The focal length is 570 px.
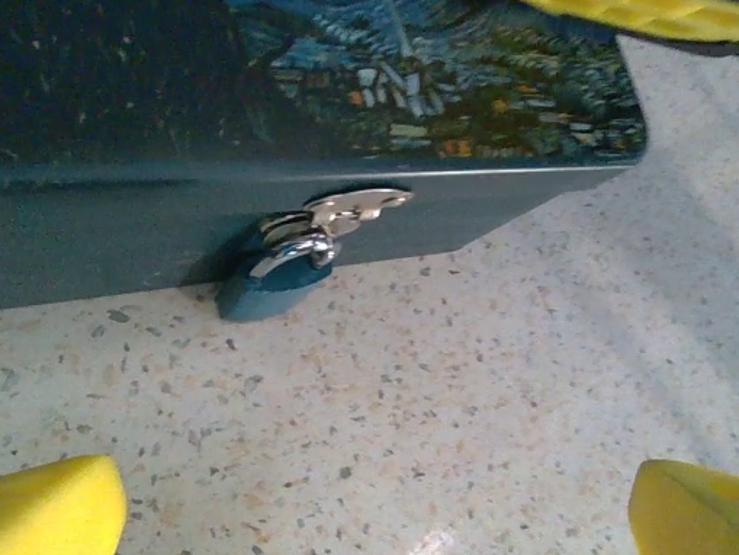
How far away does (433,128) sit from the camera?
108mm

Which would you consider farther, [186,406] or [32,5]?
[186,406]

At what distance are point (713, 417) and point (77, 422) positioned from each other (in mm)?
250

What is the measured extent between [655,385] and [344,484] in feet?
0.49

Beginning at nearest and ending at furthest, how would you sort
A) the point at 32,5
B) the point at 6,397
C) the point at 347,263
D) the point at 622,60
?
the point at 32,5 < the point at 6,397 < the point at 622,60 < the point at 347,263

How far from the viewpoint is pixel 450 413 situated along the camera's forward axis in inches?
7.15

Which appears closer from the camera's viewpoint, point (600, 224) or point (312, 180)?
point (312, 180)

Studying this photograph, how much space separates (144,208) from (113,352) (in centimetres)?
6.5

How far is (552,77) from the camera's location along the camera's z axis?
0.431ft

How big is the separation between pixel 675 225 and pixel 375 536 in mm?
213

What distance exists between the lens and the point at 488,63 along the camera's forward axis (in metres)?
0.12

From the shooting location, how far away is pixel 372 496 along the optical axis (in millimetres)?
161

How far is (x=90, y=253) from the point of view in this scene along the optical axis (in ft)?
0.35

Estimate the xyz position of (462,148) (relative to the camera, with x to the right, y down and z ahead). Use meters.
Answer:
(0.018, -0.025, 0.110)

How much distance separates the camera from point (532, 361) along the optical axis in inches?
8.06

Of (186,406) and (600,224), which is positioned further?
(600,224)

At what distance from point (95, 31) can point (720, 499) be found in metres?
0.11

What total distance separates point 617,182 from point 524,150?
165 mm

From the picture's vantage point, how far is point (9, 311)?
13.1cm

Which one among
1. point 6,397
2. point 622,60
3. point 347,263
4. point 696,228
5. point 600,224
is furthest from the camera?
point 696,228

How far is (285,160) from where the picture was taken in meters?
0.09

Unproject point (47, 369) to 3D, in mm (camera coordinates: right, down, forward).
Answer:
(-75, 22, 131)

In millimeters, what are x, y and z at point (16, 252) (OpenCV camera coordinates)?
(-60, -4, 94)
